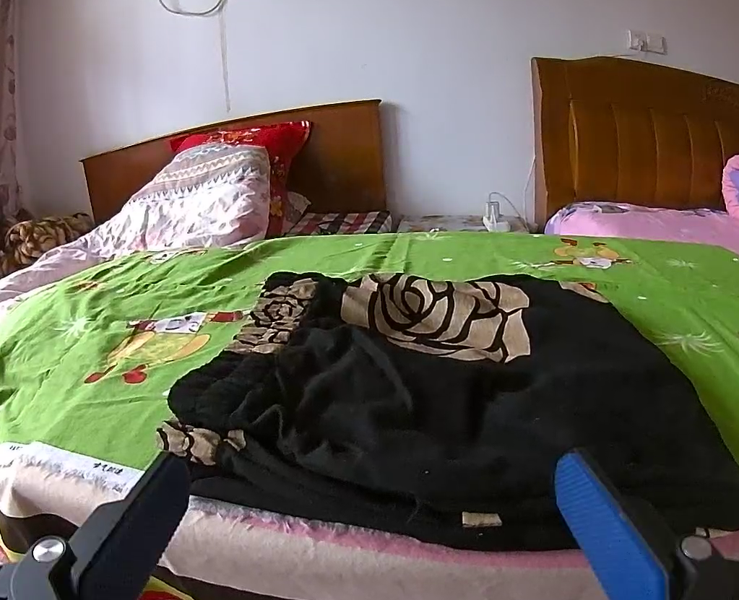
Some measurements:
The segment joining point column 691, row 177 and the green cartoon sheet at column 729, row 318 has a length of 150.7 centimetres.
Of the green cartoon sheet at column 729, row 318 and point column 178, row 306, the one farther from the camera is point column 178, row 306.
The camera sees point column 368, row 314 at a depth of 28.9 centimetres.
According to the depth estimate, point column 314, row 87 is 165.4 centimetres from the camera.
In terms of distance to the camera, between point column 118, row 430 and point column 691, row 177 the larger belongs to point column 691, row 177.
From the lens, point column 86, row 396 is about 29.0 centimetres away.
